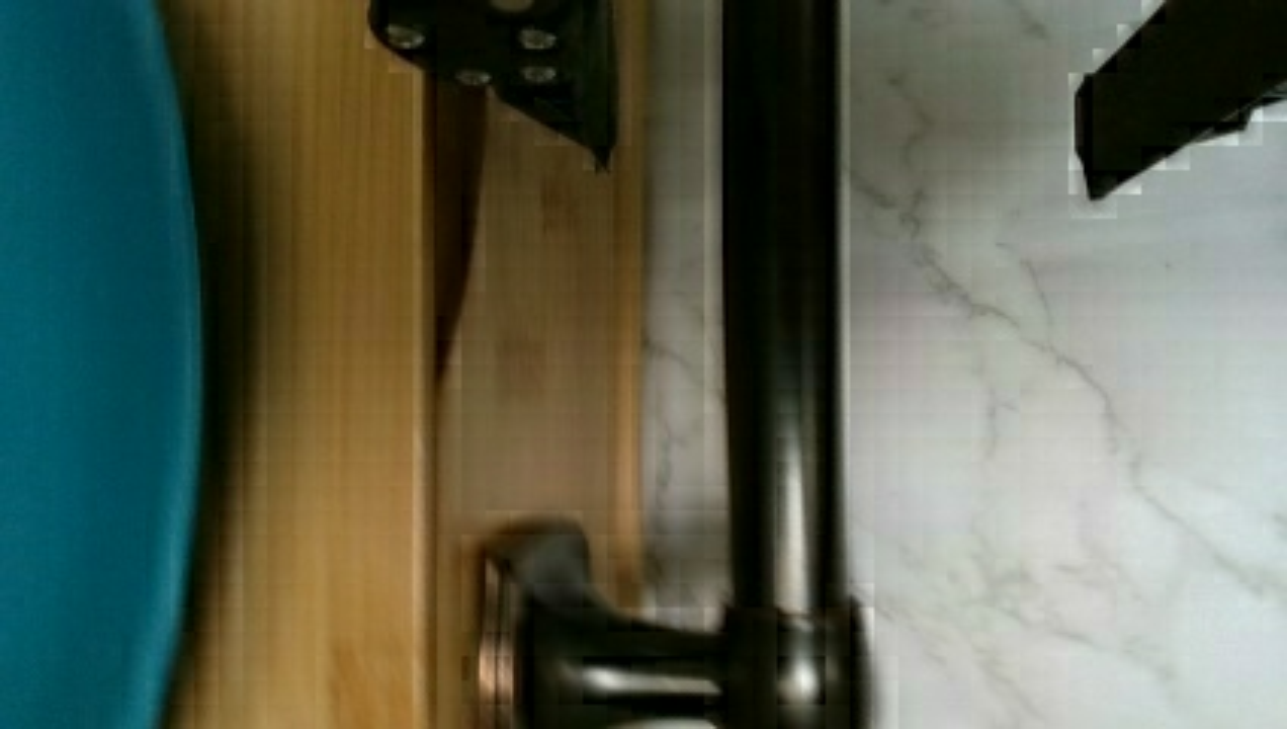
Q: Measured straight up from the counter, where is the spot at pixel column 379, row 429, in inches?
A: 5.2in
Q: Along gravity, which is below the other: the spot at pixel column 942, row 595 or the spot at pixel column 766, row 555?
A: The spot at pixel column 942, row 595
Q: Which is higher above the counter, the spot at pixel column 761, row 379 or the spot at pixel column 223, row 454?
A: The spot at pixel column 223, row 454
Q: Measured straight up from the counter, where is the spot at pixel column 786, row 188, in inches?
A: 3.6in
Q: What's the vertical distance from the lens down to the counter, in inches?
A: 10.0in
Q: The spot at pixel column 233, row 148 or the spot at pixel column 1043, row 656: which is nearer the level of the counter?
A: The spot at pixel column 1043, row 656
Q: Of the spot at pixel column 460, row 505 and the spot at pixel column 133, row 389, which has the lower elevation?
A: The spot at pixel column 460, row 505
